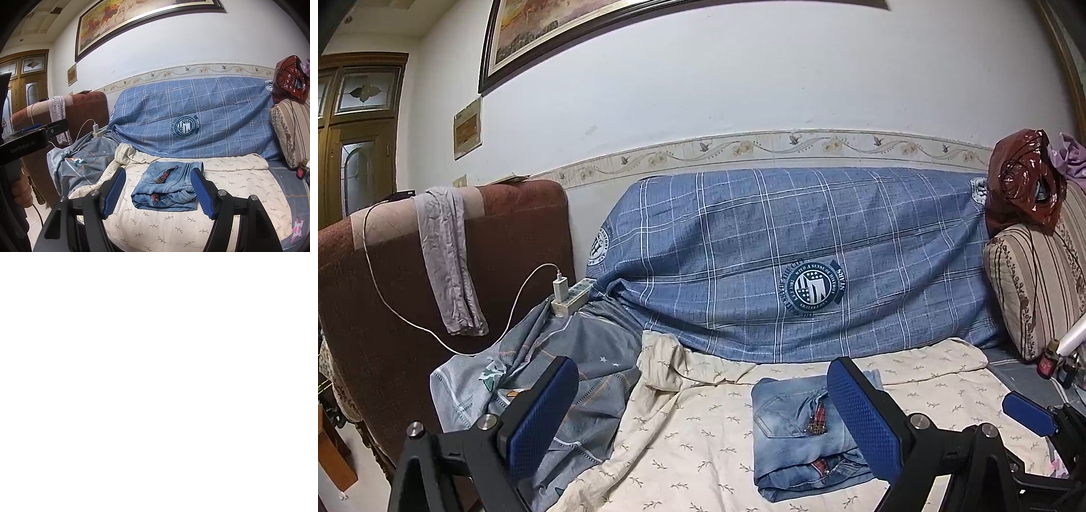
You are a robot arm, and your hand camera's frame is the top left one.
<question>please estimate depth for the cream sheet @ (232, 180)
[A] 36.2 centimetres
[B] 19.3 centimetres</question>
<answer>[A]</answer>
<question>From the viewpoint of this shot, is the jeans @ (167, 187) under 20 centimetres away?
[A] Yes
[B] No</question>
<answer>[B]</answer>
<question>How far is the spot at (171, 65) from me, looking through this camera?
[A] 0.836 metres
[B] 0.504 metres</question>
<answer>[A]</answer>
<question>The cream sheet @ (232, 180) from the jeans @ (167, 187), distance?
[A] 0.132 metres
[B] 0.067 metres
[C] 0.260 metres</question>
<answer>[C]</answer>
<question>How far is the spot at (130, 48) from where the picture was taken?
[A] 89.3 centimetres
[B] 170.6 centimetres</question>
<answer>[A]</answer>
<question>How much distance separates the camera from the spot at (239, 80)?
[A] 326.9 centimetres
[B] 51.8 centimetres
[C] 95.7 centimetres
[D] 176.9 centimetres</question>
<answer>[B]</answer>
